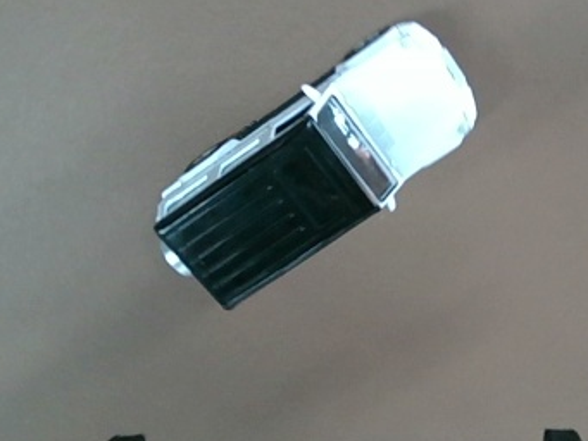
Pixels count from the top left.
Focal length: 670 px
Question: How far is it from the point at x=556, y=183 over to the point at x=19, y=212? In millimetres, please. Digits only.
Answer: 231

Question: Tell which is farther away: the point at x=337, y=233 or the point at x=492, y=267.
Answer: point at x=492, y=267

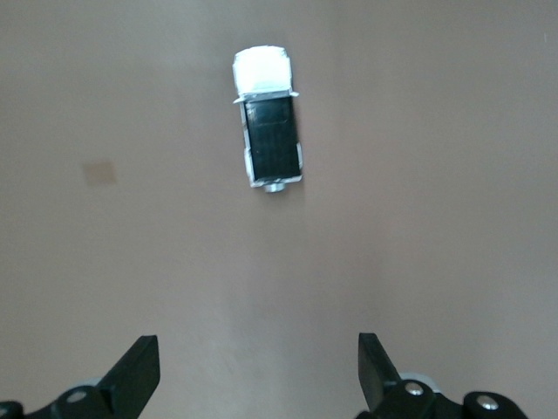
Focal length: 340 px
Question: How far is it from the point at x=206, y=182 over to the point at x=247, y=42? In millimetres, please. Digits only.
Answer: 142

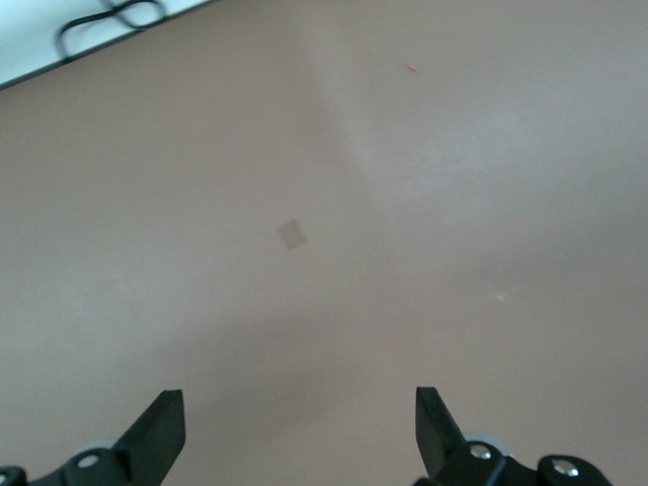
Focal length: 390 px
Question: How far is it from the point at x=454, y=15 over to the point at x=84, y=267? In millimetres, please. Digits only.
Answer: 515

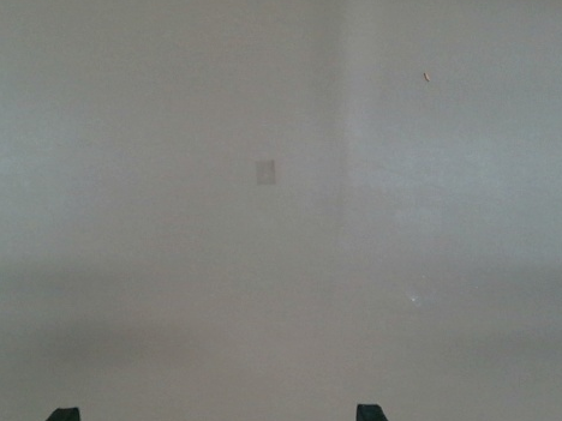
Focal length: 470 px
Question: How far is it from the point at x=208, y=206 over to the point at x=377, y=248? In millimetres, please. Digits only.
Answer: 218

